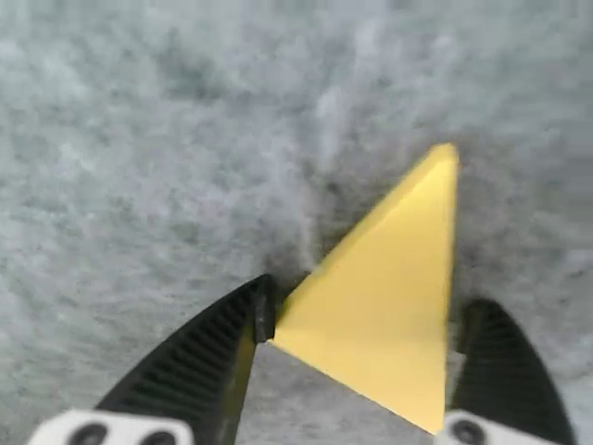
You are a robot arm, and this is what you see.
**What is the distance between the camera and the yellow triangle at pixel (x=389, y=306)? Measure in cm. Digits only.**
11.0

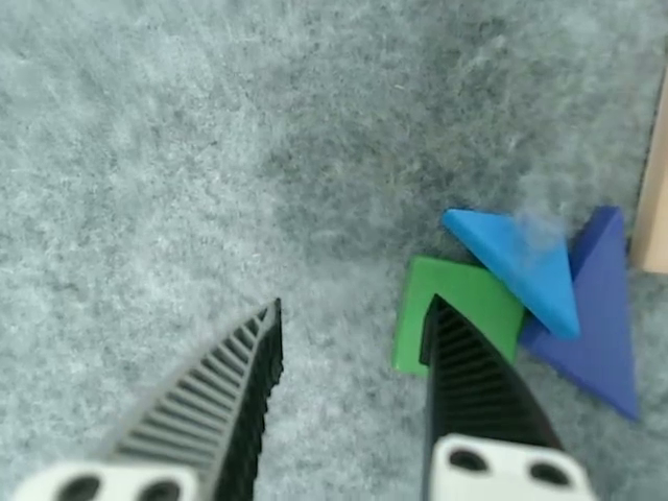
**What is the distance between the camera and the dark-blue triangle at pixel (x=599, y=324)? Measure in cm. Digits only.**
13.4

